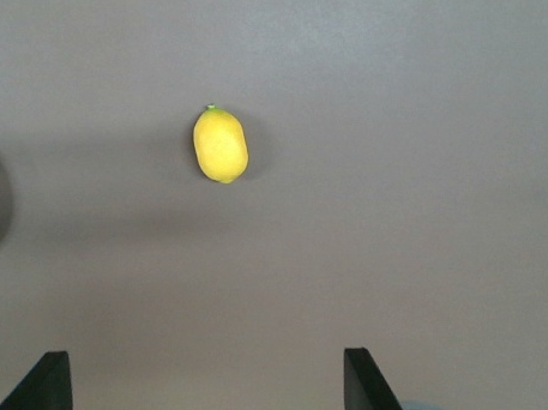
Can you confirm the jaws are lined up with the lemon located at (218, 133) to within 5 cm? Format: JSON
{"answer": false}
